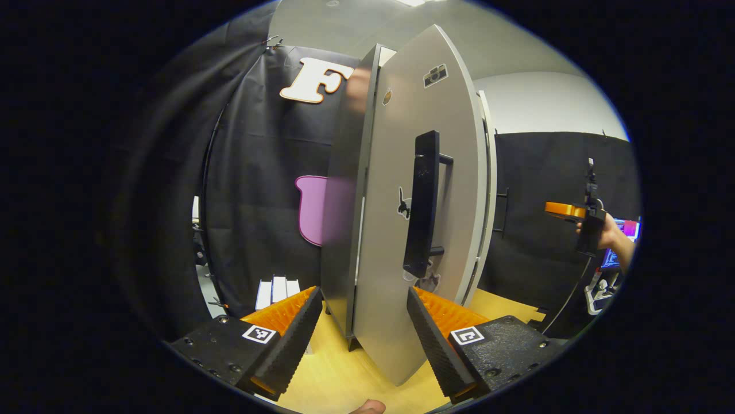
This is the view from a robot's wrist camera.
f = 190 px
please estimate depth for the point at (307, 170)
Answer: 61.3cm.
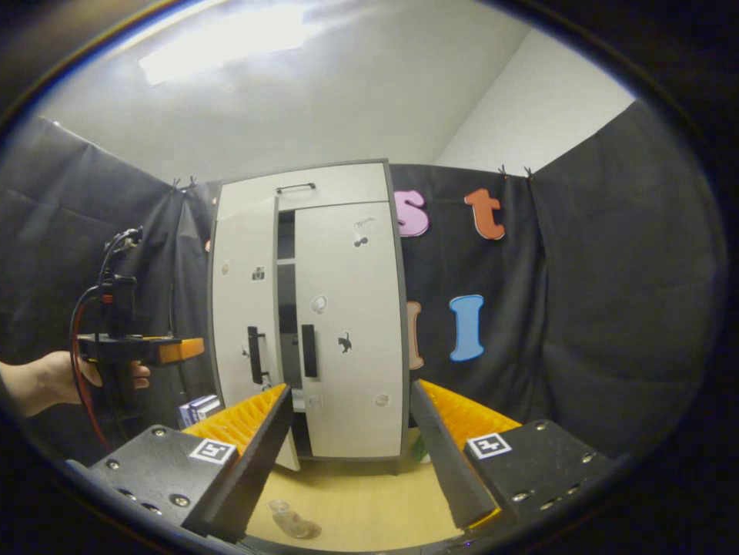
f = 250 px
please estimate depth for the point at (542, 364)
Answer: 93.1cm.
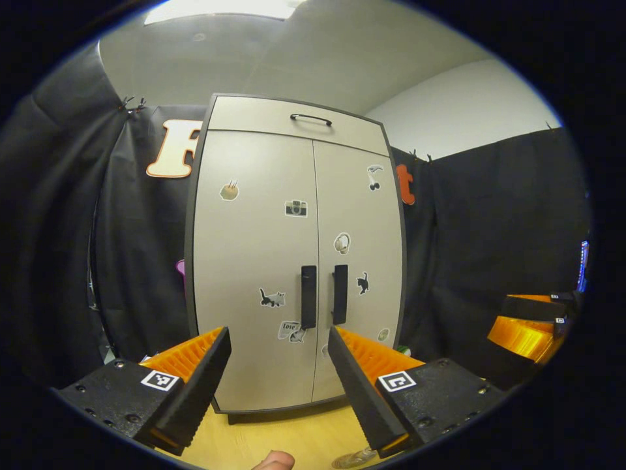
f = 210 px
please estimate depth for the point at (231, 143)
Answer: 38.4cm.
